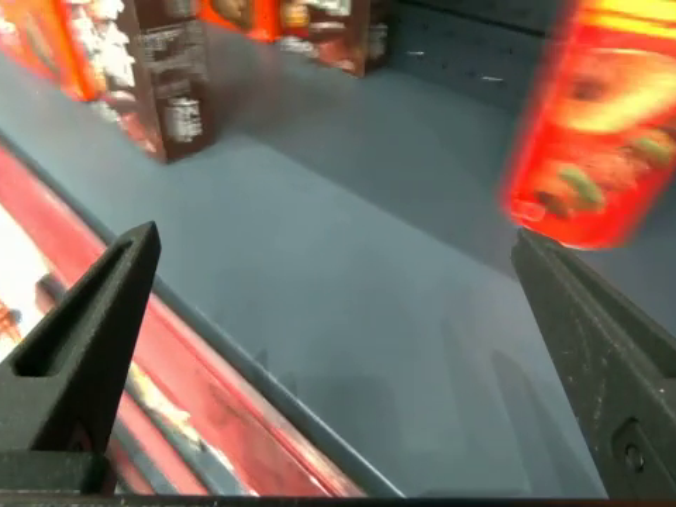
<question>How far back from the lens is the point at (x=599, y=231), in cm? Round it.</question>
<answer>It's 27 centimeters away.</answer>
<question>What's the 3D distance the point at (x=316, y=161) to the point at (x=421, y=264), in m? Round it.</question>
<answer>I'd say 0.12 meters.</answer>
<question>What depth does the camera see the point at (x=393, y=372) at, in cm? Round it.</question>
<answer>Looks like 21 centimeters.</answer>
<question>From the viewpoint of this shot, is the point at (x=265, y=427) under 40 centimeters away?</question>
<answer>Yes.</answer>
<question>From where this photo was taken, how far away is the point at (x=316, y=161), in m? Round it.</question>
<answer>About 0.34 meters.</answer>
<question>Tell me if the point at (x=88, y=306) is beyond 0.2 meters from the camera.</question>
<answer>No.</answer>
